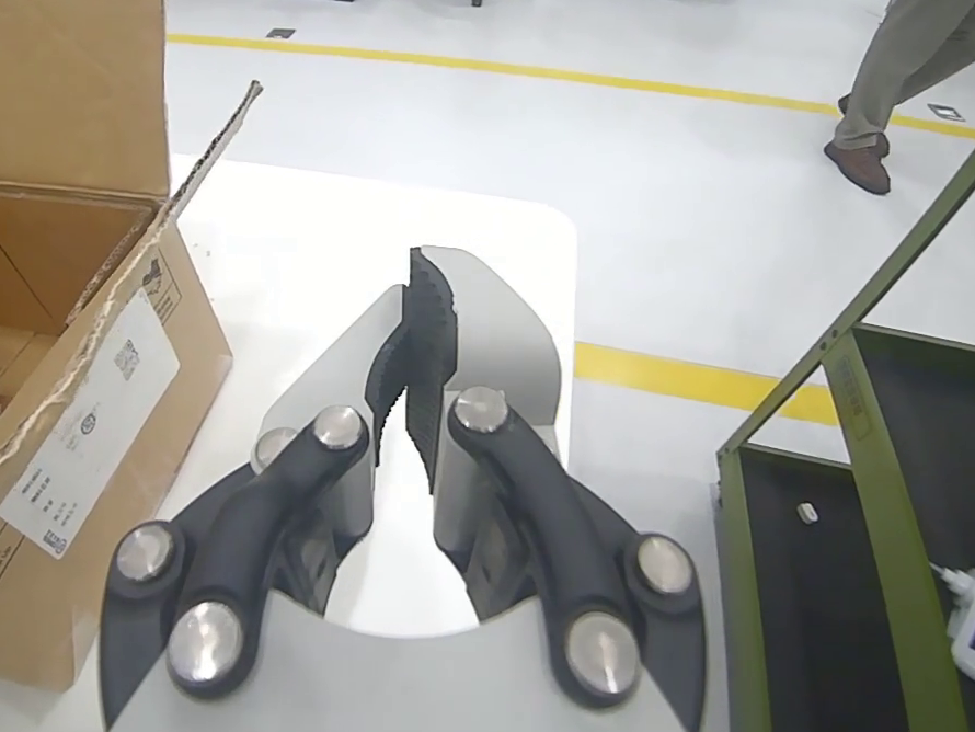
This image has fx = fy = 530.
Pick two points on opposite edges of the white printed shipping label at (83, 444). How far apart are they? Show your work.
True size: about 13.1 cm
Edge pixels: (26, 537), (160, 322)
Size in the image = sqrt((160 - 26)^2 + (537 - 322)^2) = 253 px
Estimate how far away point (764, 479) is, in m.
0.84
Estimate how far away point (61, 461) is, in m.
0.26
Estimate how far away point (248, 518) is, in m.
0.07
